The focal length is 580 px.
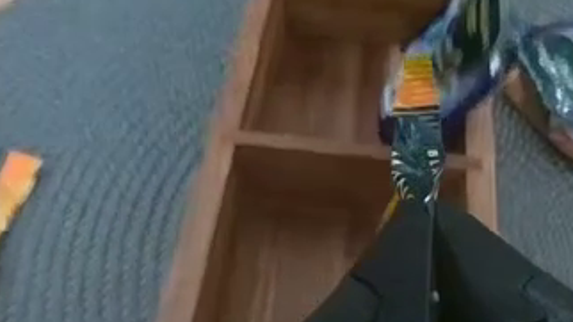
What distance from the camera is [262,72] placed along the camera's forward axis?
188 millimetres

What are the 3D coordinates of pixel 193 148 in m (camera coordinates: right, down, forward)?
(-0.033, -0.005, 0.215)

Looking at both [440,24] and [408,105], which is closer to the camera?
[408,105]

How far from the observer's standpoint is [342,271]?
7.12 inches

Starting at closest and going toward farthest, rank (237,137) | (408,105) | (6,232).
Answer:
(408,105), (237,137), (6,232)

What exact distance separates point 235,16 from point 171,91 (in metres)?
0.046

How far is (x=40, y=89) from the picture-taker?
0.230m

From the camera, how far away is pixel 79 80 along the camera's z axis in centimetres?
23.2

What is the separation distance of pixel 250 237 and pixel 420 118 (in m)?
0.082

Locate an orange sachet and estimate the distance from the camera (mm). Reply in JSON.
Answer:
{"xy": [420, 125], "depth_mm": 120}

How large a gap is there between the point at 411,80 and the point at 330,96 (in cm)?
8.4

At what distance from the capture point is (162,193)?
207 mm

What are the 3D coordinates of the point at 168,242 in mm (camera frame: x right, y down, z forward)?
(-37, 26, 197)

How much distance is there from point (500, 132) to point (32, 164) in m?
0.168

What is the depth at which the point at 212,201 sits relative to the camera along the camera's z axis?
149 mm

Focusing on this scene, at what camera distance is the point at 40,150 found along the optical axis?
0.712 feet

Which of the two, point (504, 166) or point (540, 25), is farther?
point (540, 25)

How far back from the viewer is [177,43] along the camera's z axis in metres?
0.241
